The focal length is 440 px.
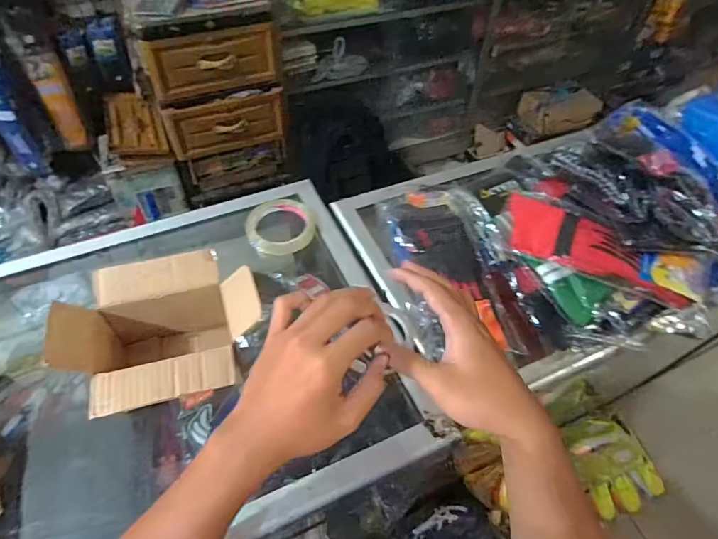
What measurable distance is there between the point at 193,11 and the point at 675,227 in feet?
4.367

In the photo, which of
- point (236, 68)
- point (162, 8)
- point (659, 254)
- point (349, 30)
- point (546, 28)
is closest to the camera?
point (659, 254)

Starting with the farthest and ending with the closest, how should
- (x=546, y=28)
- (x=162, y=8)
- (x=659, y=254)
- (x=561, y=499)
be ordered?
(x=546, y=28), (x=162, y=8), (x=659, y=254), (x=561, y=499)

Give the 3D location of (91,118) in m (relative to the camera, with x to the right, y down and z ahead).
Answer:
(-1.047, -0.588, 1.657)

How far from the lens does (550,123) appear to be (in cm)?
220.4

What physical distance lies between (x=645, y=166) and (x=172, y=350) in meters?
0.589

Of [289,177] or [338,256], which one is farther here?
[289,177]

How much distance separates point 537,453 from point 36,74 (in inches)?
73.48

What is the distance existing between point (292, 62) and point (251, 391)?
1.562 m

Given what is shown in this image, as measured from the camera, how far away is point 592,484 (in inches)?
46.84

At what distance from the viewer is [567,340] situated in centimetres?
54.7

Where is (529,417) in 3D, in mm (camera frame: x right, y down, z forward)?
(132, 114, 344)

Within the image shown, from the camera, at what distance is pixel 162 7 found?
4.098ft

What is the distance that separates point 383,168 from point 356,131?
0.230 m

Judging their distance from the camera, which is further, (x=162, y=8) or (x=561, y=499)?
(x=162, y=8)

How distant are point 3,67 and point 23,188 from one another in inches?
18.92

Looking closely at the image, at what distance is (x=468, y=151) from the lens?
7.954 ft

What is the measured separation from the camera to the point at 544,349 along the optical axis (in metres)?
0.544

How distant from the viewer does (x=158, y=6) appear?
4.099 ft

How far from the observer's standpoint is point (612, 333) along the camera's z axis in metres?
0.554

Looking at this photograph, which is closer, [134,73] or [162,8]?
[162,8]

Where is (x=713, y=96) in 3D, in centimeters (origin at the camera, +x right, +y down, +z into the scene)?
(55.1, -27.0, 70.1)

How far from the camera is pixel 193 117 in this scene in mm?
1511
